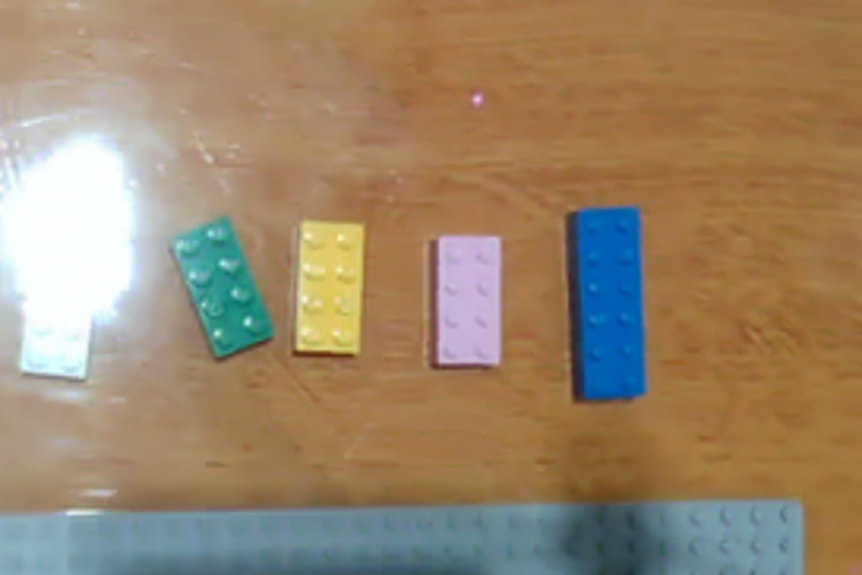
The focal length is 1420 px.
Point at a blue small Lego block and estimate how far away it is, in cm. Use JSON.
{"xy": [604, 279], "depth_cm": 35.8}
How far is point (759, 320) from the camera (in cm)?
37.4
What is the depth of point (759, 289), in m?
0.374
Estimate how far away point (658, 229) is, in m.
0.371
